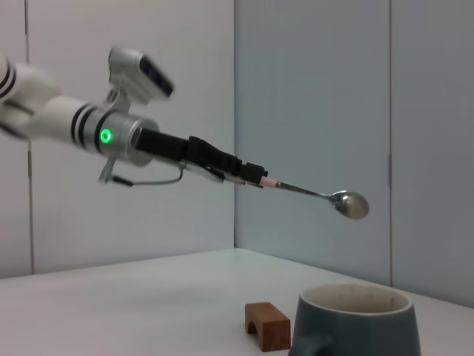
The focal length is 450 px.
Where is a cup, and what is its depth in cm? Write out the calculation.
Pixel: (343, 319)
Opposite edges: (295, 320), (415, 320)
Apparent size = 415 - 295 = 120 px
Real size ≈ 7.1 cm
Depth = focal length · real size / apparent size = 450 · 7.1 / 120 = 26.6 cm
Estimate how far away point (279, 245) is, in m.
0.89
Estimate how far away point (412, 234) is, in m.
0.66
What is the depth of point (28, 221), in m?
0.77
